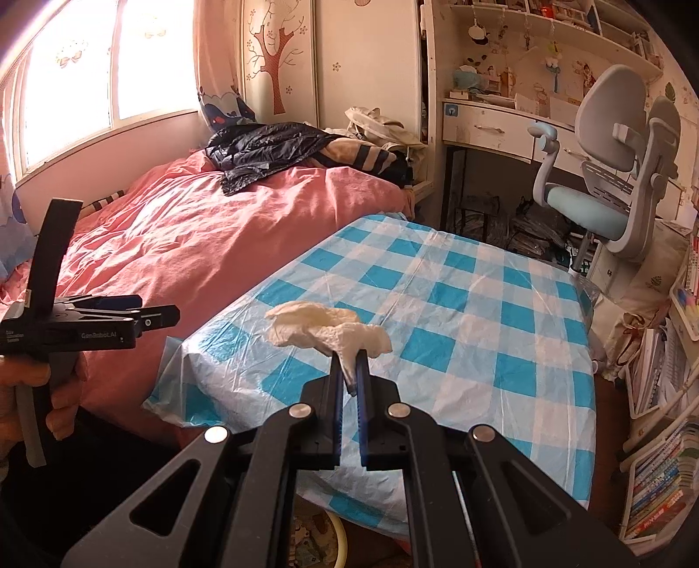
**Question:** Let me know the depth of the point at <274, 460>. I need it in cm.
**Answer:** Roughly 5.3 cm.

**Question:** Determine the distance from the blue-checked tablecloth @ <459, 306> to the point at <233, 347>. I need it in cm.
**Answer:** About 30.4 cm, straight-line.

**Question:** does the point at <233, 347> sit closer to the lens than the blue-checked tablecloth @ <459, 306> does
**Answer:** Yes.

